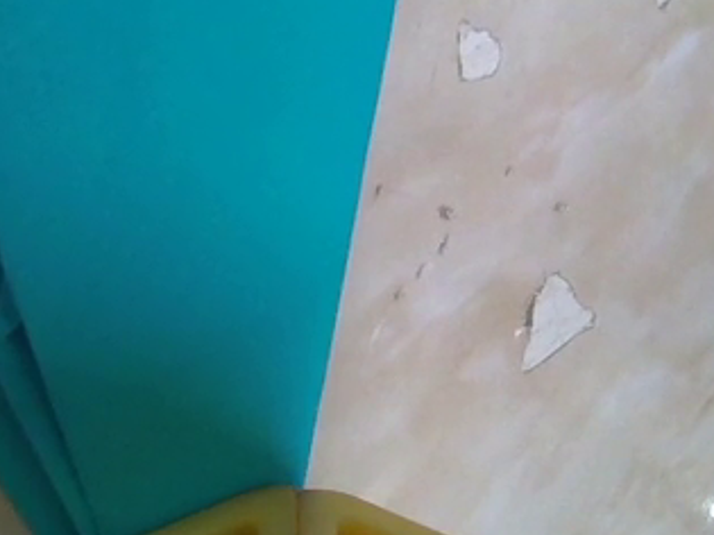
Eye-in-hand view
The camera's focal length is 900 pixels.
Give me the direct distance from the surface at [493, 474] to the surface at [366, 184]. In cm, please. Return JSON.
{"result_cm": 5.3}
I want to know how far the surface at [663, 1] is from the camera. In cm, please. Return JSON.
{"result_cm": 11.8}
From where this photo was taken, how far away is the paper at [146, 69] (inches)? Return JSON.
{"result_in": 2.6}
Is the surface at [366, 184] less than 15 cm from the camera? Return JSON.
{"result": true}
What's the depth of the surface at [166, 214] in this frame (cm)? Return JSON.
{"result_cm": 7.1}
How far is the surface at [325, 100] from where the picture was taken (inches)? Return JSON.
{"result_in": 3.1}
